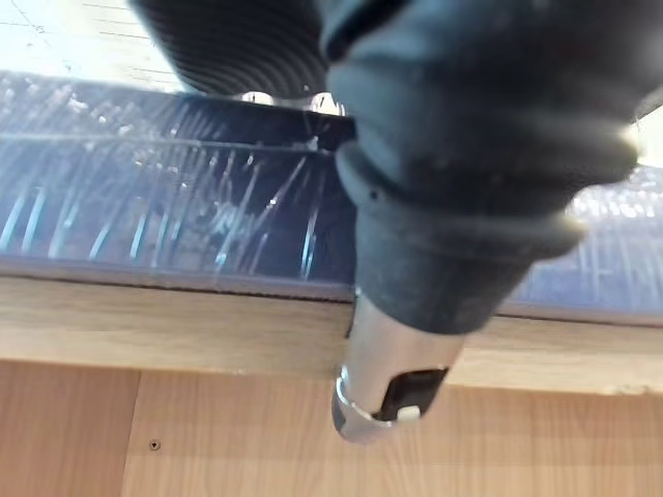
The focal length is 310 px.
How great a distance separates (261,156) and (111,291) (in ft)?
0.129

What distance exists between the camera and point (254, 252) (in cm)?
6.0

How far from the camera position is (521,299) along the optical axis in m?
0.068

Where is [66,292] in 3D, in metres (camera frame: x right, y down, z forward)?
(-0.053, 0.007, 0.061)

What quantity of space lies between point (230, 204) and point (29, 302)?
0.143 ft

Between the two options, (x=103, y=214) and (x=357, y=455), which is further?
(x=357, y=455)

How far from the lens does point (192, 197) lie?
0.061m

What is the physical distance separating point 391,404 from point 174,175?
0.207ft

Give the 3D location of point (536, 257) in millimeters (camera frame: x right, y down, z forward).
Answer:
(30, 0, 48)

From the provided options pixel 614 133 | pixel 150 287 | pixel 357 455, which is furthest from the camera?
pixel 357 455

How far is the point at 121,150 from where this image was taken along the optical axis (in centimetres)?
6.1

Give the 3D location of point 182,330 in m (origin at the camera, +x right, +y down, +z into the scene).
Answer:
(-0.033, 0.015, 0.067)

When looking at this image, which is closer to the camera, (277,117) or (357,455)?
(277,117)

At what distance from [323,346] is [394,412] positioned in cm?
2.0

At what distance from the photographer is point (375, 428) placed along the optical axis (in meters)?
0.068

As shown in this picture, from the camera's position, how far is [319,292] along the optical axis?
0.062 meters

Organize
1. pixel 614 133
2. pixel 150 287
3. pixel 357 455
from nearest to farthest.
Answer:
pixel 614 133, pixel 150 287, pixel 357 455

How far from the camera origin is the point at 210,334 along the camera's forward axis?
0.067m

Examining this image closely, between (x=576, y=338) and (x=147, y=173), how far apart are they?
99mm

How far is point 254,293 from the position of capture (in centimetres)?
6.2

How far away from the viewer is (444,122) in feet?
0.132

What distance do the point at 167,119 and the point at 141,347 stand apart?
0.047m
